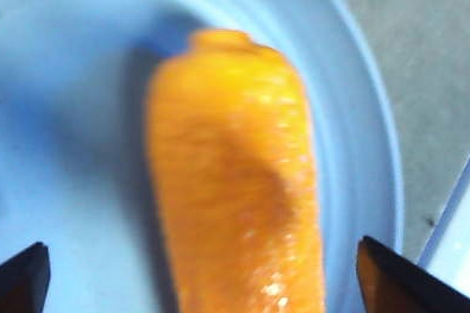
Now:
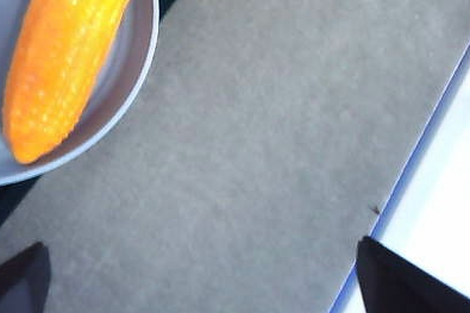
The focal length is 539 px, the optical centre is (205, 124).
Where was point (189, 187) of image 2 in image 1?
hidden
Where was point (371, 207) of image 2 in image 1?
[426, 218]
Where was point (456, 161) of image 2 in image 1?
out of view
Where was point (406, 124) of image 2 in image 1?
[465, 120]
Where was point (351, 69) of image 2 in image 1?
[405, 54]
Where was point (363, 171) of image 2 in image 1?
[417, 175]
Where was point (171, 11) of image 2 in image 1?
out of view
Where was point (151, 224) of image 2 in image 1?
hidden
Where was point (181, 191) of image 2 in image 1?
hidden
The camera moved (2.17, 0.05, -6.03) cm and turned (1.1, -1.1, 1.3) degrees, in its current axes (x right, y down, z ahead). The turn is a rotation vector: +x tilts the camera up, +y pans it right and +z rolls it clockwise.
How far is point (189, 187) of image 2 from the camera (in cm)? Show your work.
Same point in image 1: hidden, so can't triangulate
Depth by eye ≈ 33.5 cm
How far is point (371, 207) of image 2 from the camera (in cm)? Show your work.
Same point in image 1: (426, 218)
Lens distortion: small
Without the rotation = (426, 218) rotated by (-1.1, 1.1, -1.3) degrees = (441, 224)
Parallax in x = 441 - 371 = 70 px
Pixels from centre = 441 - 205 = 236 px
Depth = (focal length × move right - pixels from centre × move ahead) / parallax = (539 × 2.17 - 236 × (-6.03)) / 70 = (1169.63 - (-1423.08)) / 70 = 2592.71 / 70 = 37.0 cm
